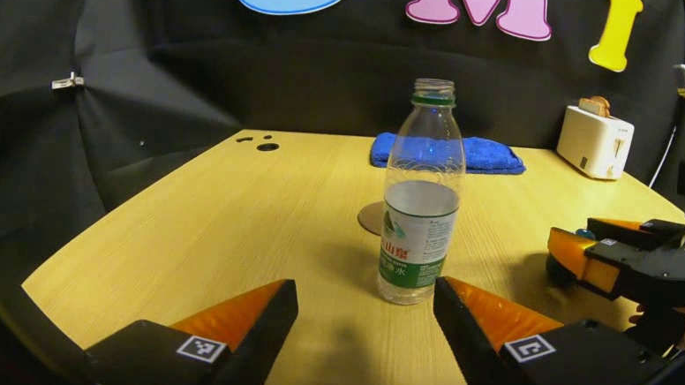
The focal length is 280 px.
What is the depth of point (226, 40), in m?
0.531
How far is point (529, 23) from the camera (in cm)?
48.0
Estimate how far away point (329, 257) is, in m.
0.295
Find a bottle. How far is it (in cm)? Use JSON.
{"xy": [426, 153], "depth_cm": 18.2}
